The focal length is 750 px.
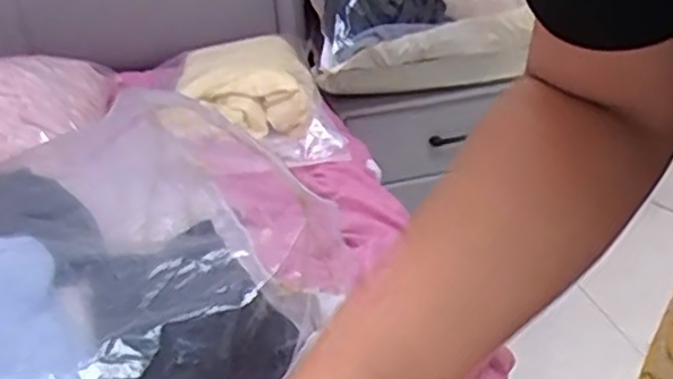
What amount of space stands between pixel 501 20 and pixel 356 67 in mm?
242

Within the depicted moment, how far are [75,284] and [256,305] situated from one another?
0.143 m

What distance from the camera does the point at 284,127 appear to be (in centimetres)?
104.9

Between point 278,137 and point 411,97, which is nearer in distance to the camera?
point 278,137

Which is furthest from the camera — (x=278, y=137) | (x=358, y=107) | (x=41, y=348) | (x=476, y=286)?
(x=358, y=107)

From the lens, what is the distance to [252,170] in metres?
0.978

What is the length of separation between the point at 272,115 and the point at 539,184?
2.414 ft

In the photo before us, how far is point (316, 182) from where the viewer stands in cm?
96.7

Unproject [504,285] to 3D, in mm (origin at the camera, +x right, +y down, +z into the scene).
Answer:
(78, 44, 355)

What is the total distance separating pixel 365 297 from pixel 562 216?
10.9 cm

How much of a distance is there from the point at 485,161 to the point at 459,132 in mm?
991

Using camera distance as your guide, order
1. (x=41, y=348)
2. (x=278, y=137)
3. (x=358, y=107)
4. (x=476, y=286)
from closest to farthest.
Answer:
(x=476, y=286)
(x=41, y=348)
(x=278, y=137)
(x=358, y=107)

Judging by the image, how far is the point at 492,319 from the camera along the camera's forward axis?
0.353 metres

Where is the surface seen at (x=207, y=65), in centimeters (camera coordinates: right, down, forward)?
(-19.4, -18.8, 112.5)

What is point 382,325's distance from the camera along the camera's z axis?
0.329m

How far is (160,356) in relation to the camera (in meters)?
0.538

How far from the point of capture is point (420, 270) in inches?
13.45

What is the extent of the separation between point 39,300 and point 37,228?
91mm

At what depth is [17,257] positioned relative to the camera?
60.5 cm

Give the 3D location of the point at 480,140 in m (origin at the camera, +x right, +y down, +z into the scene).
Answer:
(0.071, -0.024, 0.375)

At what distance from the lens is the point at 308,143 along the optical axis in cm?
101.0

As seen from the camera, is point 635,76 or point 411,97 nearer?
point 635,76

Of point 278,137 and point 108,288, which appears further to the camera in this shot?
point 278,137
